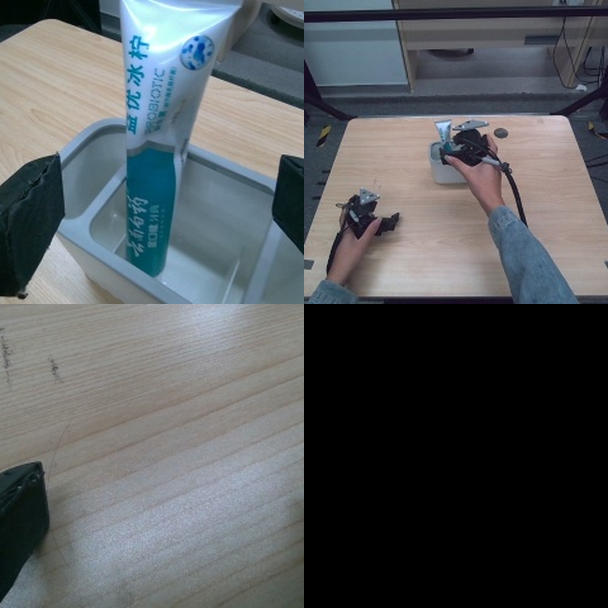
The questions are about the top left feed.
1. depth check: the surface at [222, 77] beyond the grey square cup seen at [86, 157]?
yep
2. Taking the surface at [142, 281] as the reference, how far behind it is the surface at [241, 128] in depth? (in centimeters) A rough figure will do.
21
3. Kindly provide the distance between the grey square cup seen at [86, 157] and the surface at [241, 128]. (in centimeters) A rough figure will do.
21
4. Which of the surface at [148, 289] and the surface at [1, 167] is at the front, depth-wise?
surface at [148, 289]
